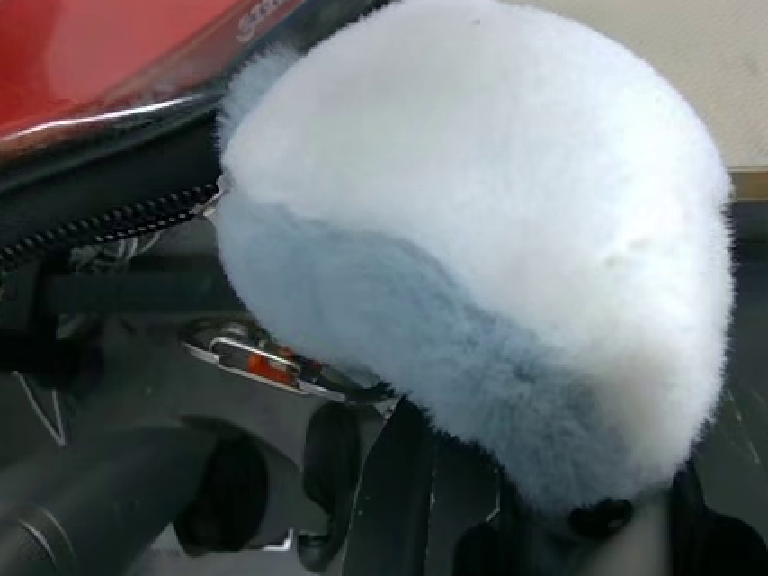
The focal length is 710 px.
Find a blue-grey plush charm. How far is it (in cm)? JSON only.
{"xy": [472, 211], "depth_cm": 5.8}
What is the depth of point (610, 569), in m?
0.067
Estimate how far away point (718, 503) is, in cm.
6.4
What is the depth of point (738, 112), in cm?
12.4
